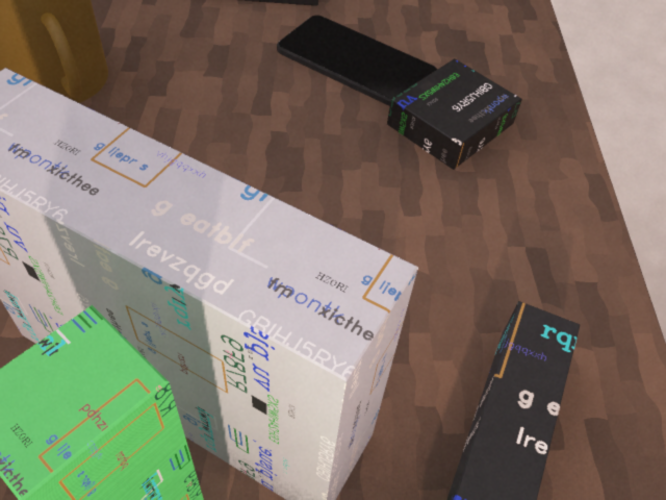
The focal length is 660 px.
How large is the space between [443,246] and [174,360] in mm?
250

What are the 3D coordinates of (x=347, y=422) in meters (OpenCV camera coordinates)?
(0.006, 0.073, 0.280)

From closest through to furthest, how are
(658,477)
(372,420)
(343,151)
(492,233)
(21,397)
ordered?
(21,397) → (372,420) → (658,477) → (492,233) → (343,151)

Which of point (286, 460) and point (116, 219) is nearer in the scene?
point (116, 219)

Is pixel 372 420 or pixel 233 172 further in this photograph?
pixel 233 172

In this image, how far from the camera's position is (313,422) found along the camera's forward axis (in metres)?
0.28

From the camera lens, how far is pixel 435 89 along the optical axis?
56.5 cm

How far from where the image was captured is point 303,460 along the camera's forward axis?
12.38 inches

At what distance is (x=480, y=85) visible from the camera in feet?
1.87

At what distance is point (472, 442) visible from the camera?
36.1 centimetres

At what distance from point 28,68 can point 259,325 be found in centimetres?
39.8

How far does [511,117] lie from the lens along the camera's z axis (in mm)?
572

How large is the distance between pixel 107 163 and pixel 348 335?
13.4 centimetres

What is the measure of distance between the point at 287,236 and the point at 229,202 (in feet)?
0.10

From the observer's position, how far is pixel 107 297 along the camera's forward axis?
0.981ft

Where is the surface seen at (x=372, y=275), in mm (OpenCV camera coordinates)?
(15, 10, 261)

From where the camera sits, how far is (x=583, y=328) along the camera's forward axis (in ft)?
1.50
